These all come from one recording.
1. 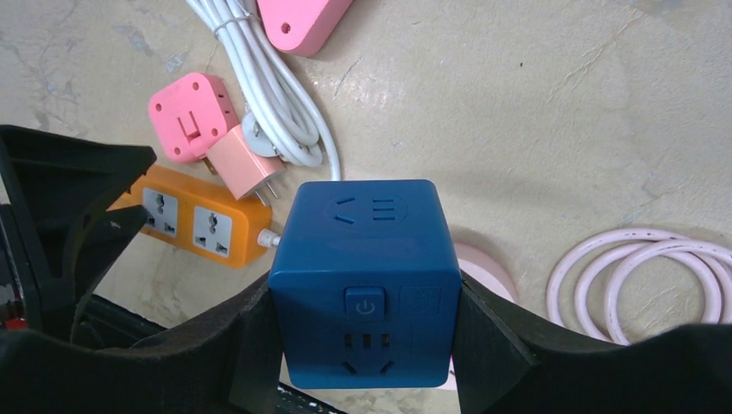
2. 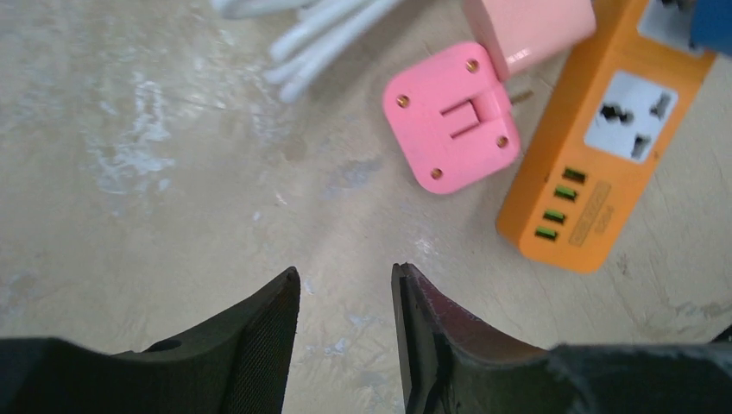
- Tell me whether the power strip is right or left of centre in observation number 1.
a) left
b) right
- a
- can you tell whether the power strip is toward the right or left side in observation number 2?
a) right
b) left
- a
